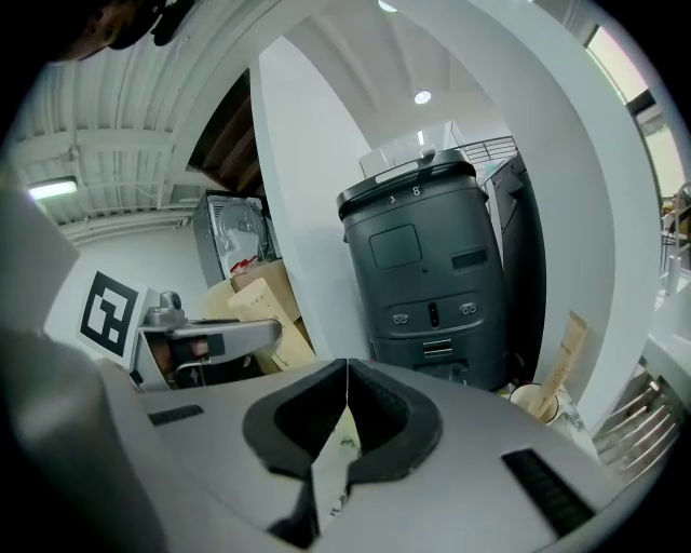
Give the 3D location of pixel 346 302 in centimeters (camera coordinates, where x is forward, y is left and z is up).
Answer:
(82.0, 0.9, -13.0)

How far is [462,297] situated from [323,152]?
1.124 m

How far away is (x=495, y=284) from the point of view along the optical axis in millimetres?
415

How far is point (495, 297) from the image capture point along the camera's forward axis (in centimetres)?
42.0

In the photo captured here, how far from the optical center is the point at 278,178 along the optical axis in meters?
0.556

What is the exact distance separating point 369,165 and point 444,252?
1587 mm

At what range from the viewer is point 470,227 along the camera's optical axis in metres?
0.412

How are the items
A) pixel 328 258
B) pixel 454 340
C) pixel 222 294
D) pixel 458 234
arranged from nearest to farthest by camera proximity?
pixel 458 234 → pixel 454 340 → pixel 222 294 → pixel 328 258

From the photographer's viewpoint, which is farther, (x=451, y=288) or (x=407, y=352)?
(x=407, y=352)

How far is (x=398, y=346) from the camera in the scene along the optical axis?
574 mm

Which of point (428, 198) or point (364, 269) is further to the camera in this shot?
point (364, 269)

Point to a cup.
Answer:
(534, 402)

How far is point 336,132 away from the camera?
1220 millimetres

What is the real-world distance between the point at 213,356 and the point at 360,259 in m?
0.532

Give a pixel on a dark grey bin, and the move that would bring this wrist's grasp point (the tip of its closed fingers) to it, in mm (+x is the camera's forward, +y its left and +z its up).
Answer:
(432, 282), offset (376, -275, 37)

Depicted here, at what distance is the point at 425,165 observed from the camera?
0.369 m

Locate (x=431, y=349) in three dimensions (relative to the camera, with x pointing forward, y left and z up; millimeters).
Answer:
(520, -300, -259)

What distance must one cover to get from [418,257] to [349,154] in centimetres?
145.1

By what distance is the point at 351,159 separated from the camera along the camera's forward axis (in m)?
1.401
